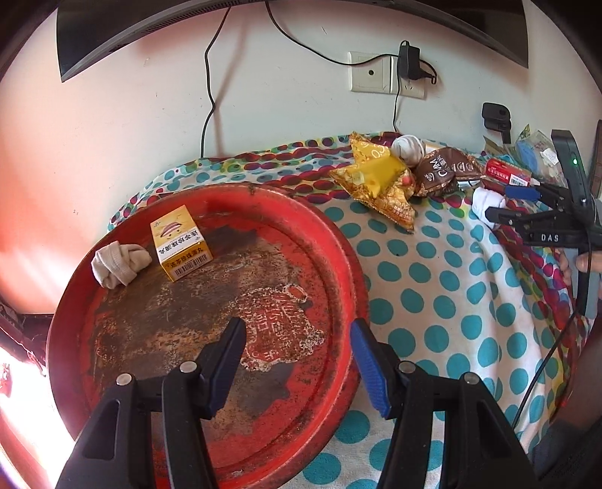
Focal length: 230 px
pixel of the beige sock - (119, 263)
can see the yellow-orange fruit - false
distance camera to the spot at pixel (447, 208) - 27.0 centimetres
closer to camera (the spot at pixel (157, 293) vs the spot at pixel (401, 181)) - the spot at pixel (157, 293)
